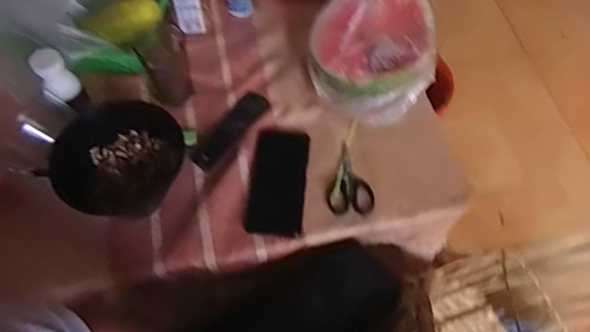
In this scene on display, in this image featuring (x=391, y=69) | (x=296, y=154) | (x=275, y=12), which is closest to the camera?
(x=391, y=69)

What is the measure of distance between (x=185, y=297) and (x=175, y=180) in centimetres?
16.0

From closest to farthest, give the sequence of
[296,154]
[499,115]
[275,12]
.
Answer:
[296,154] → [275,12] → [499,115]

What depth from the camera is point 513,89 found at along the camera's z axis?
1.35 meters

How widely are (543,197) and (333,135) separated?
27.93 inches

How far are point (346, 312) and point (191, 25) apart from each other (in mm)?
518

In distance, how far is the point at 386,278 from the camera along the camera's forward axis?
0.60 meters

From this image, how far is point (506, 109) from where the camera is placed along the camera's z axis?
1318 mm

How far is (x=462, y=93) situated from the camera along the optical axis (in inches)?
52.90

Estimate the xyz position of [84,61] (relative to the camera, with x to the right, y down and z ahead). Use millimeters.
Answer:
(-313, -156, 696)

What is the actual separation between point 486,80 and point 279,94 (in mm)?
861

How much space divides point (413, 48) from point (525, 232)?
0.66m

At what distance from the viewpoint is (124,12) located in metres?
0.68

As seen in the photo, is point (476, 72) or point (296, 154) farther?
point (476, 72)

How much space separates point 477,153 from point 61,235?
3.312 ft

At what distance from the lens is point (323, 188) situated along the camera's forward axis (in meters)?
0.66

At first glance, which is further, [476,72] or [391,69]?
[476,72]

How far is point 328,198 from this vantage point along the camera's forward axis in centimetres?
65.2

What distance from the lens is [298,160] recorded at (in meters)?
0.69

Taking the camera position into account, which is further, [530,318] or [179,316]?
[530,318]

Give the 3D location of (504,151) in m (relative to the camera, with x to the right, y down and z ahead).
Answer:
(0.557, -0.038, 1.244)

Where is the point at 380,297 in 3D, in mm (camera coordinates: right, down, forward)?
(109, 167, 594)

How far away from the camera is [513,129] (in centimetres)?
127.9
